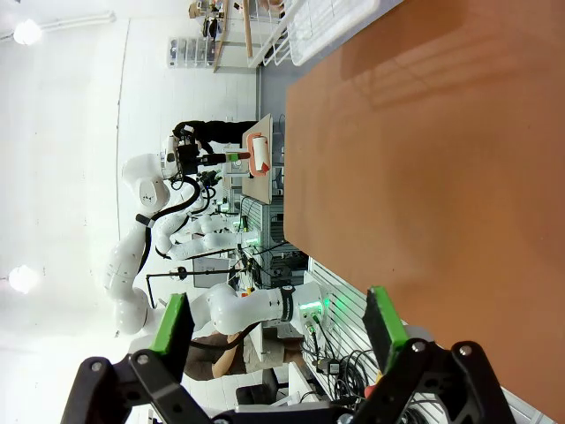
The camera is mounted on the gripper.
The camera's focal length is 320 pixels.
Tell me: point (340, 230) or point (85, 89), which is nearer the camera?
point (340, 230)

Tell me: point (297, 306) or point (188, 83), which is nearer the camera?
point (297, 306)

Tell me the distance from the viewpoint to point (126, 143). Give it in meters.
3.11 m

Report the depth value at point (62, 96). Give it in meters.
2.79 m

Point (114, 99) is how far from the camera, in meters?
3.02 m

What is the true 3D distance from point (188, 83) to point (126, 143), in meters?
0.96 m

